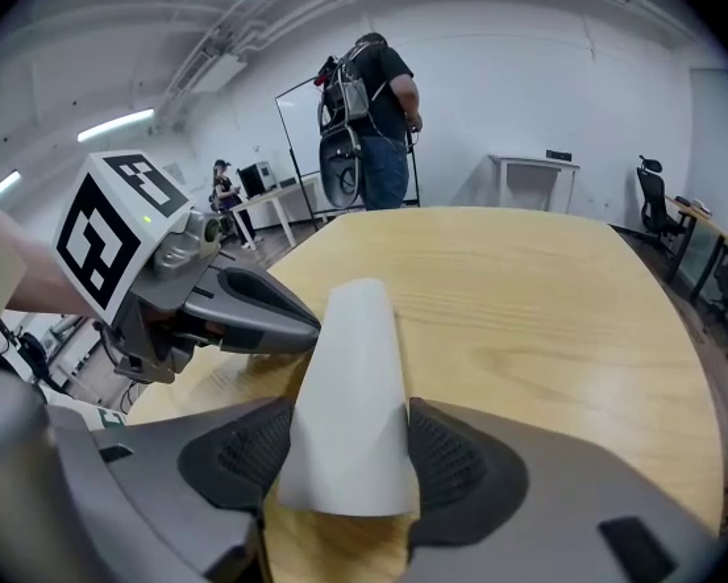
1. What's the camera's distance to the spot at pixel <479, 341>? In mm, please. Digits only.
147
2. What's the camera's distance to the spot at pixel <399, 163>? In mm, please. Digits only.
985
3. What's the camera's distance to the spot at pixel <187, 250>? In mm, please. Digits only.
105
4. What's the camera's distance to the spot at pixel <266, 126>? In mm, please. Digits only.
2395
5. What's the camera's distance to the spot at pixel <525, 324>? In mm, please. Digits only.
147
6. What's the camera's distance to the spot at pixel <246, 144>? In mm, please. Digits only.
2653
